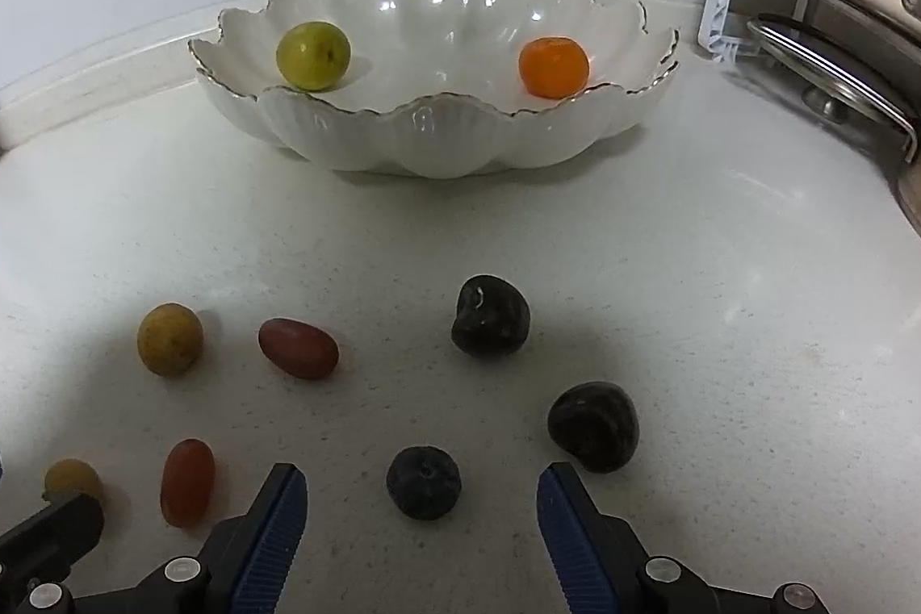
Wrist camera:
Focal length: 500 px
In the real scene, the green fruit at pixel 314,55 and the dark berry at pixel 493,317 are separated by 0.219 metres, point to point.
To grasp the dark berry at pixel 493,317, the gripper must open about 0.025 metres.
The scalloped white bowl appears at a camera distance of 0.158 metres.
